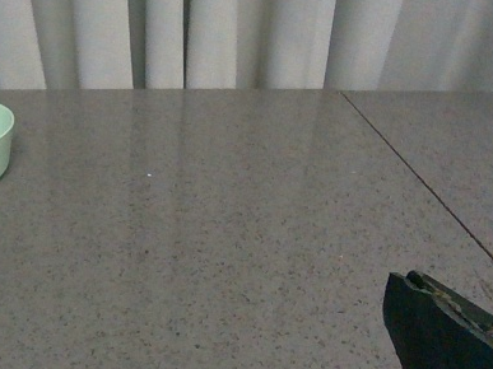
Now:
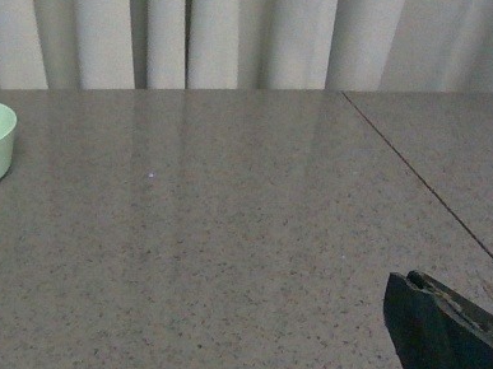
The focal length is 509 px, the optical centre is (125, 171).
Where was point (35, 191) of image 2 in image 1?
[32, 191]
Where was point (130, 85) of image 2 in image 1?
[128, 85]
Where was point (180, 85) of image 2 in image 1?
[178, 85]
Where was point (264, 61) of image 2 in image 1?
[262, 61]
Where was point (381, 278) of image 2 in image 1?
[379, 277]
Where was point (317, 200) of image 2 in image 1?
[316, 199]
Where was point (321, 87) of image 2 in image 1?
[320, 86]
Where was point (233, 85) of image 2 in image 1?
[232, 85]
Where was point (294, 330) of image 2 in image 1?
[292, 329]
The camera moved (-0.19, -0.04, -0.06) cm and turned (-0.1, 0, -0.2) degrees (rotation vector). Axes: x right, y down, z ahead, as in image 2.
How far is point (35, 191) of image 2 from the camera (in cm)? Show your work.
Same point in image 1: (32, 191)
Lens distortion: small
Corrected for the turn = (32, 191) rotated by (0.1, 0, 0.2) degrees = (32, 190)
Parallax in x = 32 - 35 = -3 px, too small to triangulate
Depth by eye ≈ 42.4 cm
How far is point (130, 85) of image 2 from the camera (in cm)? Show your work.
Same point in image 1: (128, 85)
Lens distortion: small
Corrected for the turn = (128, 85) rotated by (0.1, 0, 0.2) degrees = (128, 84)
Parallax in x = 128 - 130 = -2 px, too small to triangulate
Depth by eye ≈ 63.5 cm
